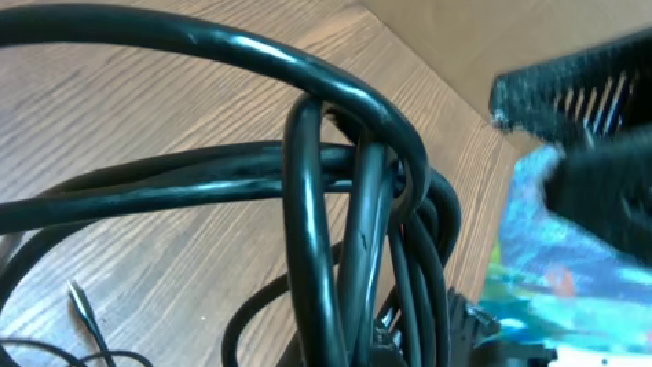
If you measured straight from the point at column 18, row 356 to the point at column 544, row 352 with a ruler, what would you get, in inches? About 16.1 inches apart.
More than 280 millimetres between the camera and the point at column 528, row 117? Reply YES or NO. NO
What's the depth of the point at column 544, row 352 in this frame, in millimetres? Depth: 361 millimetres.
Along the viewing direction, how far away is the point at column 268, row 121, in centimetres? Somewhere near 57.4 centimetres.
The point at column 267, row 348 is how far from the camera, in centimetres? The depth is 43.6 centimetres.
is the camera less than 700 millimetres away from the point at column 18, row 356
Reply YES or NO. YES
